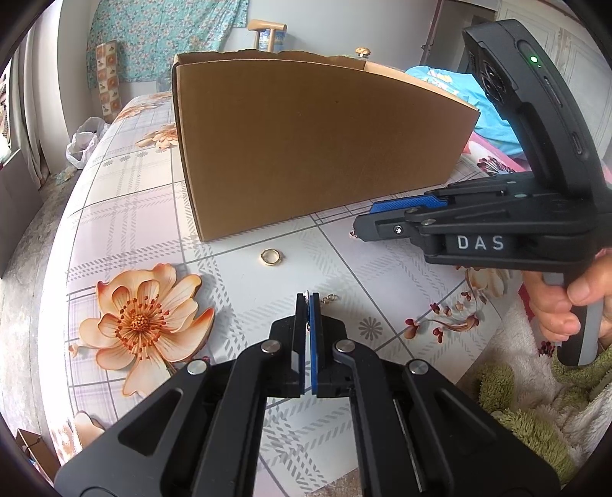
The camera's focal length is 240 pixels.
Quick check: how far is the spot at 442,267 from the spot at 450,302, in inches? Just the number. 1.3
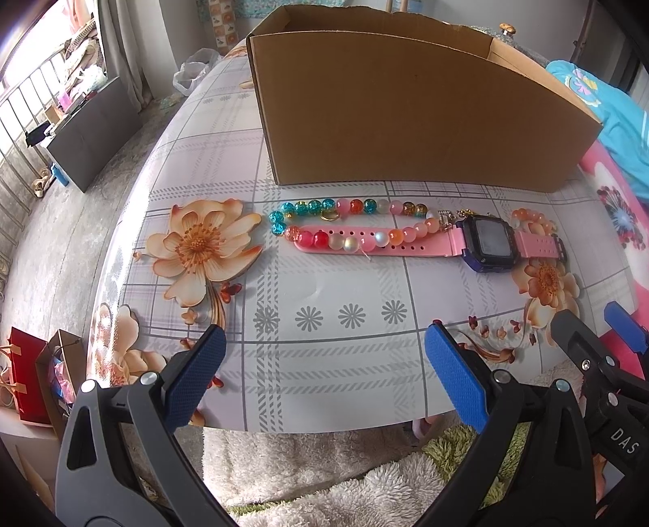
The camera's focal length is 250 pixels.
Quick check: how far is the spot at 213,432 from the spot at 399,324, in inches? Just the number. 7.0
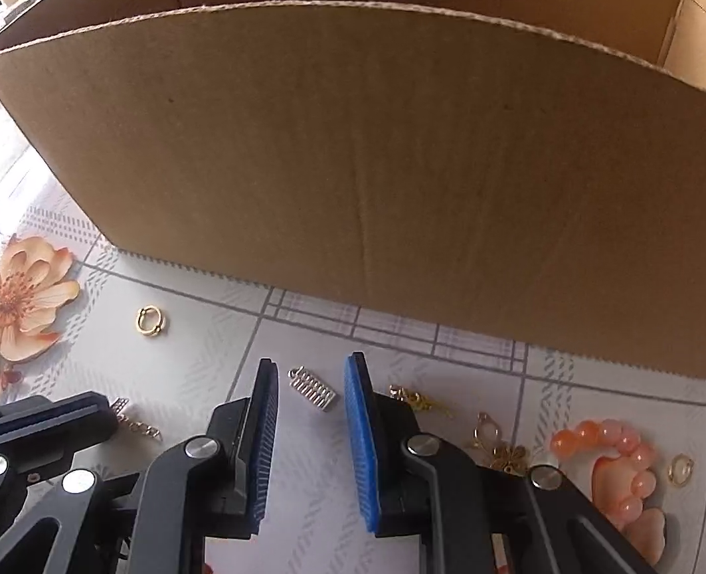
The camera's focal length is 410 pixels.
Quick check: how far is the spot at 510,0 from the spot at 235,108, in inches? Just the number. 9.3
